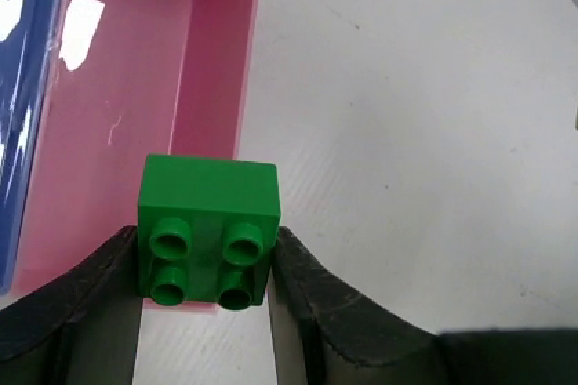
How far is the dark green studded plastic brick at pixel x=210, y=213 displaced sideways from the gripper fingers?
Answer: 0.3 cm right, approximately.
